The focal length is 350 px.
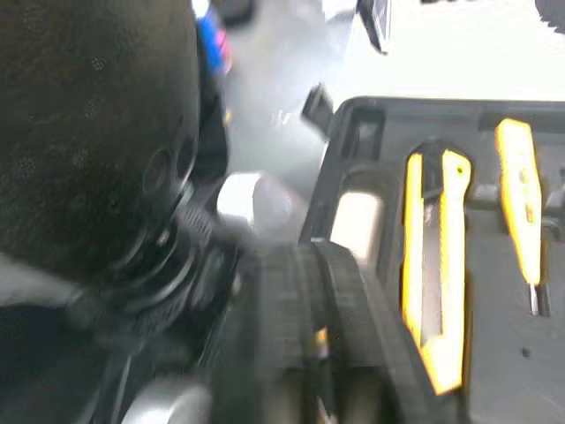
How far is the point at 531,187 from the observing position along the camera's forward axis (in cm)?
17.9

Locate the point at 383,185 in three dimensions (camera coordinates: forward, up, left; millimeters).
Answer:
(203, 17, -59)

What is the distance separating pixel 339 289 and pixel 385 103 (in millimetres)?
200

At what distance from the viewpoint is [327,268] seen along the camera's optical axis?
2.80 inches

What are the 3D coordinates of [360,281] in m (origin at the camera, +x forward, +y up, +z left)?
(0.069, -0.014, -0.015)

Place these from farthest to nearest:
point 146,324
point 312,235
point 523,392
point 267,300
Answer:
point 146,324
point 312,235
point 523,392
point 267,300

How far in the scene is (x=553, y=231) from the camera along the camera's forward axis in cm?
17.1

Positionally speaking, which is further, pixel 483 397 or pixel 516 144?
pixel 516 144

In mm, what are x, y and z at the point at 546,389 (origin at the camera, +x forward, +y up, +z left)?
(130, -67, -99)

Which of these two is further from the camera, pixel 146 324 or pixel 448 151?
pixel 146 324

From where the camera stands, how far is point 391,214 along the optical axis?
0.628 feet

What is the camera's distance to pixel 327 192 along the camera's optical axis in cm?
19.7

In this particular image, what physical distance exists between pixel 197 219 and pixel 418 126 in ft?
0.66

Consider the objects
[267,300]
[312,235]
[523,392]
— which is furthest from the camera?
[312,235]

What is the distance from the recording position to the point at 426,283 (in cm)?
16.2

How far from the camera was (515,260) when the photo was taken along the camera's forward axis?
0.534ft

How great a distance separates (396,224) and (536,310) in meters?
0.07

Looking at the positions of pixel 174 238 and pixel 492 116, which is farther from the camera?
pixel 174 238

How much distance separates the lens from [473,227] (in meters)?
0.18

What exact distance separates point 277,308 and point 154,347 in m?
0.26

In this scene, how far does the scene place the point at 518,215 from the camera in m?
0.17

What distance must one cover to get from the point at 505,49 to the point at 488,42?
1.8 centimetres

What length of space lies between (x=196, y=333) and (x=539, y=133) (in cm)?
28.6
